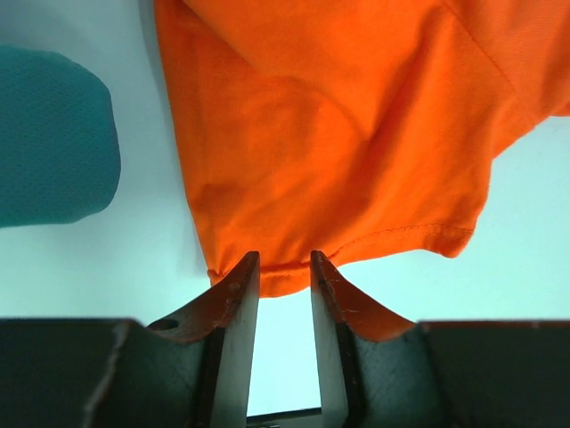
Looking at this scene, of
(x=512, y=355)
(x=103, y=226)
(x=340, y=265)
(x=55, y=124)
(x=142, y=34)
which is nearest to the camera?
(x=512, y=355)

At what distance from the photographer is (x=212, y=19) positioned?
0.109 m

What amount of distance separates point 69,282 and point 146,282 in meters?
0.039

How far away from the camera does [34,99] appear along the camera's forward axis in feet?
0.287

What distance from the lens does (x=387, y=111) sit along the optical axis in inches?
5.94

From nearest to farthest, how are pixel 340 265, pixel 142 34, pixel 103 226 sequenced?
1. pixel 142 34
2. pixel 103 226
3. pixel 340 265

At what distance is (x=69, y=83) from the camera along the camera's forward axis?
0.099 m

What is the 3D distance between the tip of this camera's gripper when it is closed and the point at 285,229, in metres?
0.027

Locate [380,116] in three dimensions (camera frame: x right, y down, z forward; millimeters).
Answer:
(41, -44, 152)

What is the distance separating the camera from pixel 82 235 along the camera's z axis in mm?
169

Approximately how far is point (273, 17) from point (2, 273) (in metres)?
0.179

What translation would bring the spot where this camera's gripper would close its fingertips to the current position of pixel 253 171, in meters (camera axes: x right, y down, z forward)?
(-0.014, -0.038, 0.009)

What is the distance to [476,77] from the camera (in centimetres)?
14.3

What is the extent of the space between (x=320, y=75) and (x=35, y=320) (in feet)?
0.396

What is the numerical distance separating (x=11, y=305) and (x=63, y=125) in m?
0.146

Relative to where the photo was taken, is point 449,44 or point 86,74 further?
point 449,44

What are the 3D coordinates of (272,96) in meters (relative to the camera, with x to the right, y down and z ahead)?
(-0.006, -0.050, 0.144)

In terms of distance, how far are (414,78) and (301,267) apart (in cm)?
10.1

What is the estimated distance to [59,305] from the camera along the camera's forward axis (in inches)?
7.49

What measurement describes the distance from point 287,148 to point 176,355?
4.77 inches

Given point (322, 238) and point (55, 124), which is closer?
point (55, 124)

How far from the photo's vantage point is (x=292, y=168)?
0.161m

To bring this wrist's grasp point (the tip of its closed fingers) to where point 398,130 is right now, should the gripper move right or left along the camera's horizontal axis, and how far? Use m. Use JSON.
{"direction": "right", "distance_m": 0.050}

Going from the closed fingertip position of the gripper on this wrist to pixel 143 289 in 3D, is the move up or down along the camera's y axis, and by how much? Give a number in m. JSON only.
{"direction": "down", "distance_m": 0.023}

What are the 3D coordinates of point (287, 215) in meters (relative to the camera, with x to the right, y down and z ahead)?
(0.000, -0.001, 0.172)

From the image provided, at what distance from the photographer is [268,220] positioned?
0.562ft

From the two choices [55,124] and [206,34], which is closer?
[55,124]
